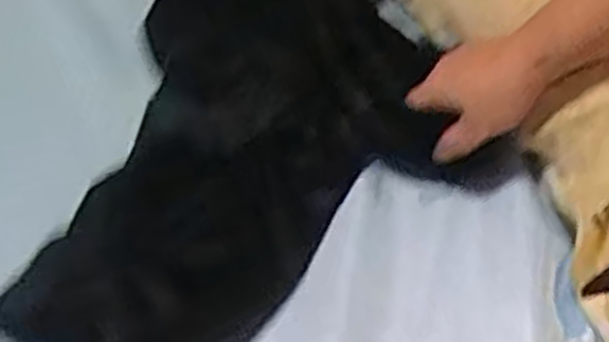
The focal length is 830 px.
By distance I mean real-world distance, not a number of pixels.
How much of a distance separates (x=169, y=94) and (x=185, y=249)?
144mm

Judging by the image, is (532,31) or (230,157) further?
(230,157)

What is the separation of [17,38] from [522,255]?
652 millimetres

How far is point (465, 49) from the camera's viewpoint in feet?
2.010

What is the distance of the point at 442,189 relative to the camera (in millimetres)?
659

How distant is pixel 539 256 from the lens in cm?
61.3

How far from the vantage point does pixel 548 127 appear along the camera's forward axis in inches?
23.95

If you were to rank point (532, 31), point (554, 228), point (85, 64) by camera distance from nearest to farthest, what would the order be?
point (532, 31)
point (554, 228)
point (85, 64)

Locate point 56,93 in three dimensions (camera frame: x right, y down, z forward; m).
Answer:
(-0.316, -0.099, 1.069)

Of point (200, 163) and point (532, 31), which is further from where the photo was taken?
point (200, 163)

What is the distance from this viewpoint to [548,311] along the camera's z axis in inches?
23.35

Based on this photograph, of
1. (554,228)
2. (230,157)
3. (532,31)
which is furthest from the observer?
(230,157)

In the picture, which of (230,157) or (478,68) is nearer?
(478,68)

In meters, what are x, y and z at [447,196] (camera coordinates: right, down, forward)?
(0.114, 0.020, 0.656)

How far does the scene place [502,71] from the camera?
1.877ft

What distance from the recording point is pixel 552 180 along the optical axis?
62.9cm

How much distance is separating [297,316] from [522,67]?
0.246m

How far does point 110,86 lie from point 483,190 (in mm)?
646

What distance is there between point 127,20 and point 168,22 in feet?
1.411

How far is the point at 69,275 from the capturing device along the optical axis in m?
0.633

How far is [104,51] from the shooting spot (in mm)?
1119

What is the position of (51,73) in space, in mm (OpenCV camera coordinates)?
(-316, -122, 1050)

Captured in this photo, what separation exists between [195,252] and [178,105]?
13.5 centimetres
